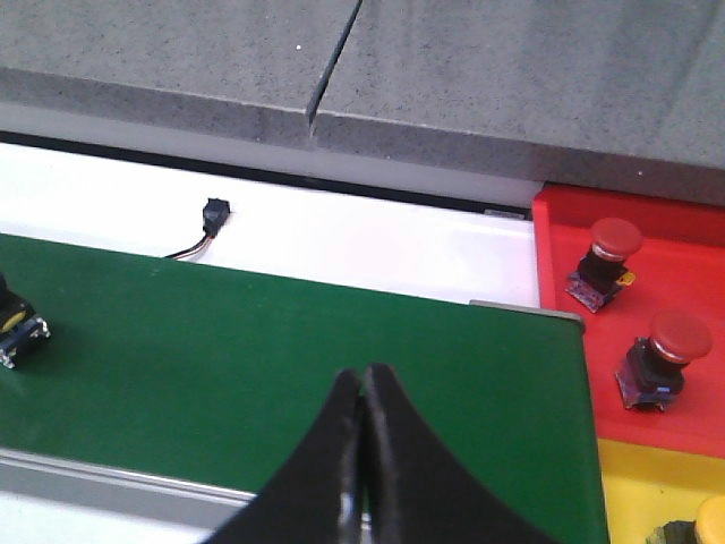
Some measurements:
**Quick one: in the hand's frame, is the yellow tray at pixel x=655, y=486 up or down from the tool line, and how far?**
20.2 centimetres down

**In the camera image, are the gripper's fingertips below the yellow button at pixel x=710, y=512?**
no

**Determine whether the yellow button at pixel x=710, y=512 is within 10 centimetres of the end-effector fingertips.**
no

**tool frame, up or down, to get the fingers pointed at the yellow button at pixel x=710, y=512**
down

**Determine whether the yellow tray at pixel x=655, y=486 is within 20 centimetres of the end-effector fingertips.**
no

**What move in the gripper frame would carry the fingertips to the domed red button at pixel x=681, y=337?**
20.4 centimetres to the right / 10.4 centimetres down / 22.7 centimetres forward

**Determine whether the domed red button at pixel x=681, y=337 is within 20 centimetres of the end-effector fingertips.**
no

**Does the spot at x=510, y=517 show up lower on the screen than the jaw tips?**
yes

